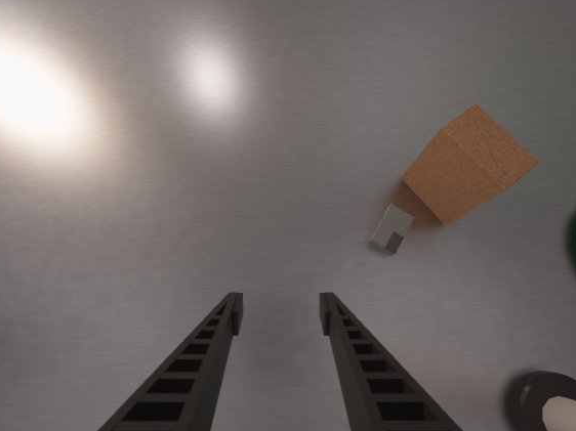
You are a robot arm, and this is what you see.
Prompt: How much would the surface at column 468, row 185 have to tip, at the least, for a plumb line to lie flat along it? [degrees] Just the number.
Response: 0

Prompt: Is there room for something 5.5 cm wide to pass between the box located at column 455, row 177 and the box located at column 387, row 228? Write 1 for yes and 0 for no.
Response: 0

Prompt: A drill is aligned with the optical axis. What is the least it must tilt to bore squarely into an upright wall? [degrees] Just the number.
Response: 74

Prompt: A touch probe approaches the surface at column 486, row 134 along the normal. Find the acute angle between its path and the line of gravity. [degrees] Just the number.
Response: 0

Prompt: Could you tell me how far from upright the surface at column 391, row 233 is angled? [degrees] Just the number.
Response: 90

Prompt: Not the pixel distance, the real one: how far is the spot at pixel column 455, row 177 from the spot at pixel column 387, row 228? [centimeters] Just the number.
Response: 10.0

